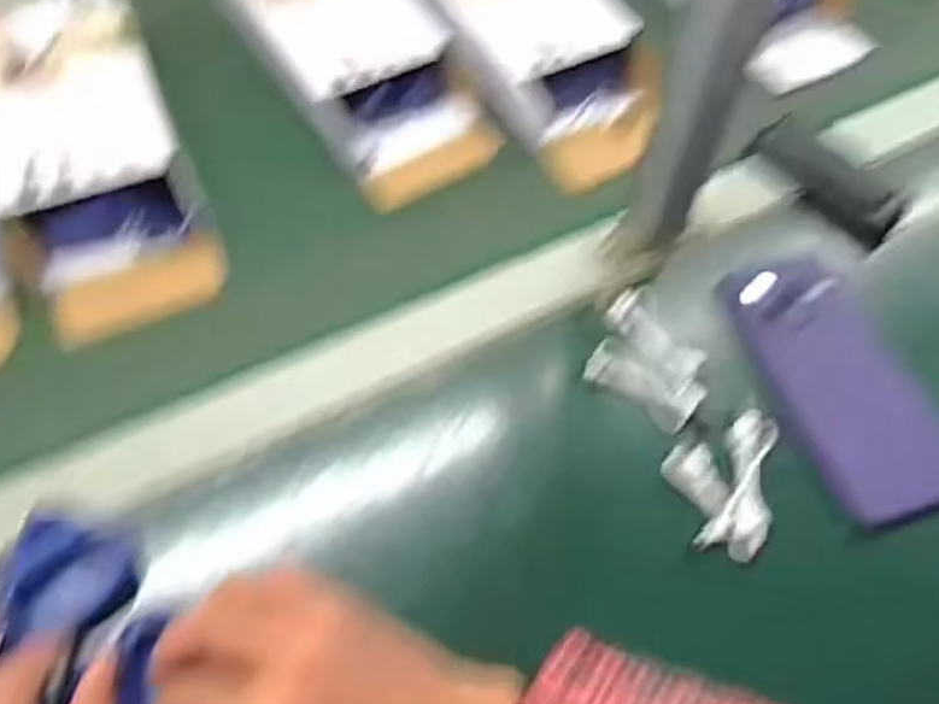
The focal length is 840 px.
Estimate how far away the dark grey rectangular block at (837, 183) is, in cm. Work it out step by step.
Edges: (758, 131), (895, 229)
True span ~ 11.4 cm
Span in pixels = sqrt((895 - 758)**2 + (229 - 131)**2) = 168 px
Distance from the camera = focal length * true span / span in pixels = 840 * 11.4 / 168 = 57.0 cm
